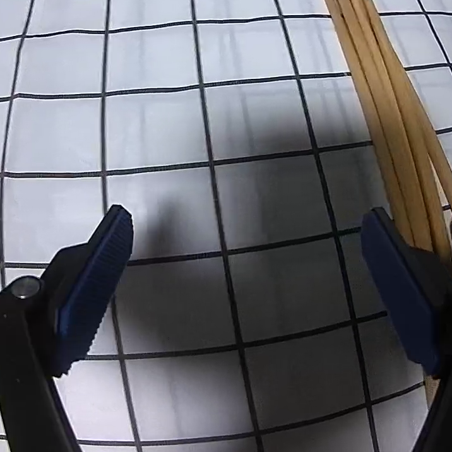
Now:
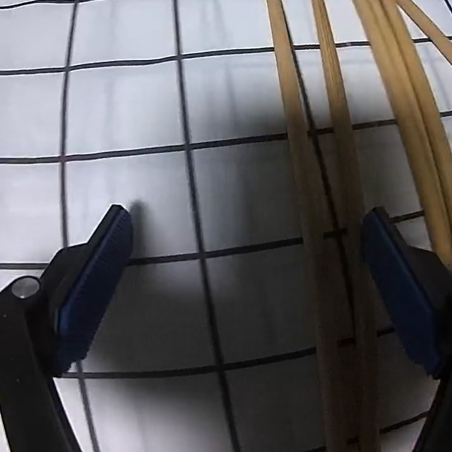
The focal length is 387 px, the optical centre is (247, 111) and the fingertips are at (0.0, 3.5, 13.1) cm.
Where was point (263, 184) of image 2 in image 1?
[277, 194]
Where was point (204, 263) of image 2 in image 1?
[226, 259]
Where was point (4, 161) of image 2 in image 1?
[50, 176]
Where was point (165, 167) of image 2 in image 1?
[191, 180]
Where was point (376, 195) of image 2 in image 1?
[370, 203]
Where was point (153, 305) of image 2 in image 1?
[182, 295]
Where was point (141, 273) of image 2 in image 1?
[171, 268]
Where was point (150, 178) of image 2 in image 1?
[179, 190]
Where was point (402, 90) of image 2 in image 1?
[391, 113]
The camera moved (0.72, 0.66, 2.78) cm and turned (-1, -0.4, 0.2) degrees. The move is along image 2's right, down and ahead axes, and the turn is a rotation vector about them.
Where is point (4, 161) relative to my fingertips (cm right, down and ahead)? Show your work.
In image 1: (50, 176)
Lens distortion: too large to triangulate
Depth ≈ 12.4 cm
Right of the camera ≈ -9.2 cm
Down from the camera ≈ 1.9 cm
Offset = (right, down, depth) − fingertips = (-9.2, 1.9, 12.4) − (0.0, 3.5, 13.1) = (-9.2, -1.6, -0.7) cm
Between the fingers? no
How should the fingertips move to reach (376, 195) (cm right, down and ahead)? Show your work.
In image 1: (370, 203)
Lens distortion: small
With the camera's turn undone = (370, 203) rotated by (1, 0.4, -0.2) degrees = (373, 196)
Parallax in x = 373 − 376 = -3 px, too small to triangulate
Depth ≈ 13.4 cm
Right of the camera ≈ 4.7 cm
Down from the camera ≈ 3.1 cm
Offset = (right, down, depth) − fingertips = (4.7, 3.1, 13.4) − (0.0, 3.5, 13.1) = (4.7, -0.4, 0.3) cm
Between the fingers? maybe
